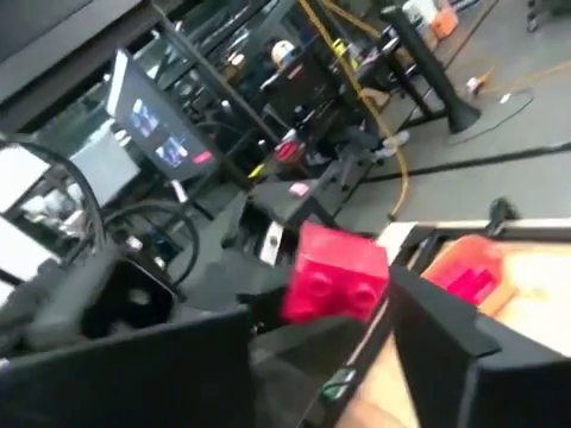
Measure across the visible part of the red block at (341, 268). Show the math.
True span ≈ 3.5 cm
Edges: (330, 316), (350, 233)
Span in pixels = √((350 − 330)² + (316 − 233)²) = 85 px
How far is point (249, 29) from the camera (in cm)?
367.6
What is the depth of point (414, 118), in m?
3.531
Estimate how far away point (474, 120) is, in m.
2.865
